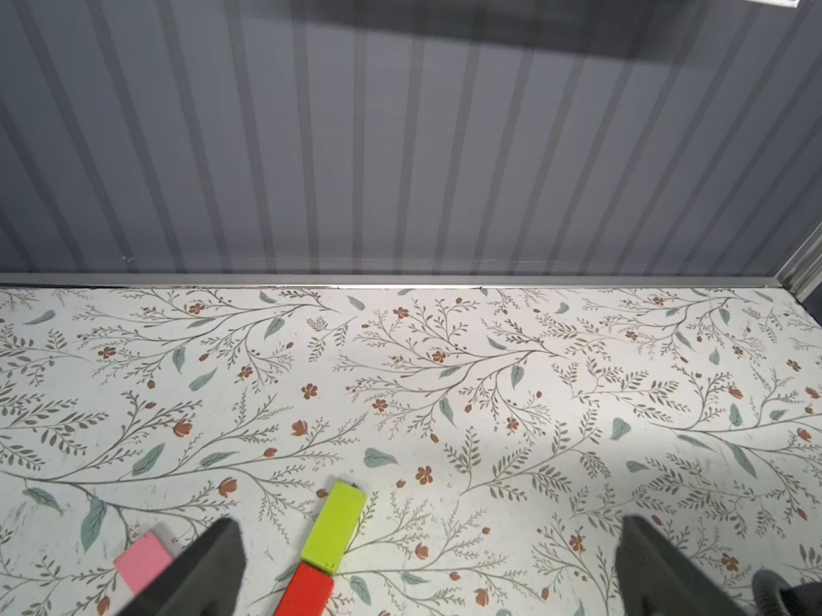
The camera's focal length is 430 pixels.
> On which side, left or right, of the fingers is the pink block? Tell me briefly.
My answer: left.
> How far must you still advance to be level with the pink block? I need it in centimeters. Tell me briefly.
Still 13.5 cm.
